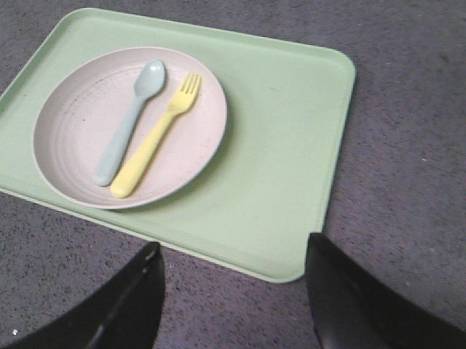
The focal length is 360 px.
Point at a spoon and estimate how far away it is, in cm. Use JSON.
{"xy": [149, 83], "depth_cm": 42.2}
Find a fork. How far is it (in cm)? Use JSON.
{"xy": [128, 176], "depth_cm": 35.5}
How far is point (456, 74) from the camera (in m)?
0.397
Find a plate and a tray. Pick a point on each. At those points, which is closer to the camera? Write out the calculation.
Plate: at (81, 113), depth ≈ 41.2 cm
Tray: at (245, 217), depth ≈ 33.1 cm
Depths: 33.1 < 41.2
Answer: tray
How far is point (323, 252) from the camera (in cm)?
9.8
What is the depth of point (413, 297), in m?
0.289
